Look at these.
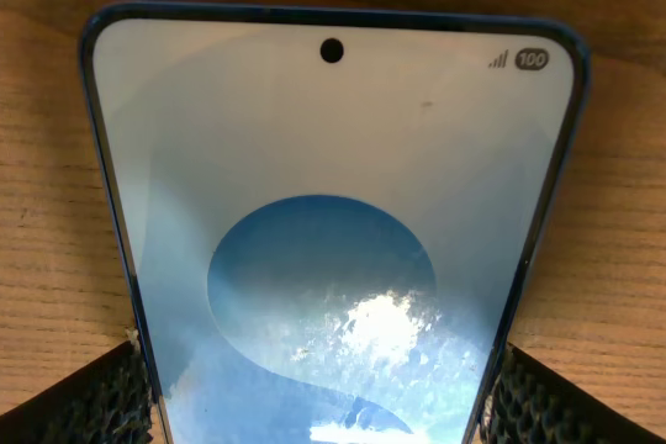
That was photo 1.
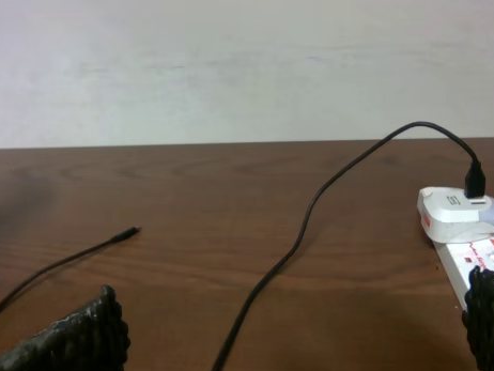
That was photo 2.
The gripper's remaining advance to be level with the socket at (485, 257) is 18.4 cm.
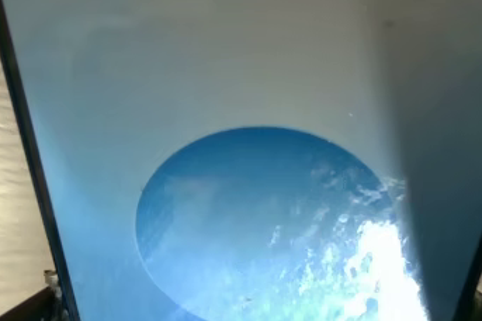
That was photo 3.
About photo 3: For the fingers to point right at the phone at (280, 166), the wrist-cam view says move up.
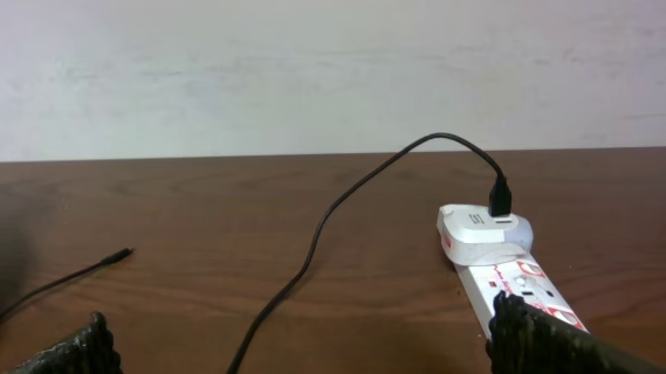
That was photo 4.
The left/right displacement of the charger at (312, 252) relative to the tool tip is 2.0 cm to the right.
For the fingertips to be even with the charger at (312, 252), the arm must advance 26.6 cm.
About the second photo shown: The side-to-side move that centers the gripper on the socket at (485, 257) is 17.8 cm to the right.
